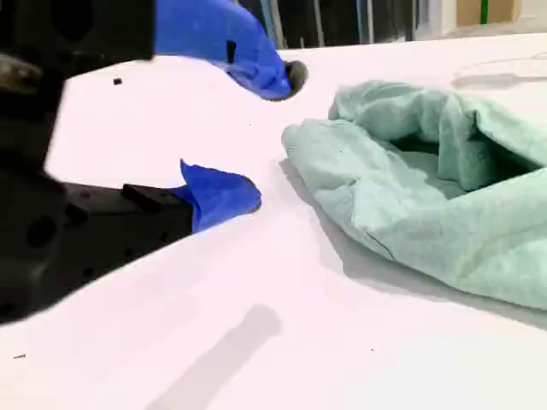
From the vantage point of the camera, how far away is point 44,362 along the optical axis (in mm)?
138

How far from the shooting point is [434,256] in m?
0.130

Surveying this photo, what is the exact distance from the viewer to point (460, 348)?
110 millimetres

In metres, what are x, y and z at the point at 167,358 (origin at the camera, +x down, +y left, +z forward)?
(0.060, 0.043, 0.128)

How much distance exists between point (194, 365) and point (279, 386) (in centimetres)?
3.1

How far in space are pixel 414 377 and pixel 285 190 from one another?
5.36 inches

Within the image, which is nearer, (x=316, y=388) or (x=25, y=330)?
(x=316, y=388)

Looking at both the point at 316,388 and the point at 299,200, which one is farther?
the point at 299,200

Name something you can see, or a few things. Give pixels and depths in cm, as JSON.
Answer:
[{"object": "counter", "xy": [257, 342], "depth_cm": 12.5}]

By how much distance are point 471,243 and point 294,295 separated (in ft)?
0.217

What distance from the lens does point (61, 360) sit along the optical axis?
138mm

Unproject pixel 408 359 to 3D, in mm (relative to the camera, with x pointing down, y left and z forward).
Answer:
(52, -34, 110)

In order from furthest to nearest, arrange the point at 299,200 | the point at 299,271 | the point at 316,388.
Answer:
the point at 299,200, the point at 299,271, the point at 316,388

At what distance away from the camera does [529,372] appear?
100mm

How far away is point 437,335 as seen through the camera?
4.55 inches

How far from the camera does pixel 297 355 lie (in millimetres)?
118

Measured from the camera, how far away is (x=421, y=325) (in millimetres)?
119

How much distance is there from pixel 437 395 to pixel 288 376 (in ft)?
0.136
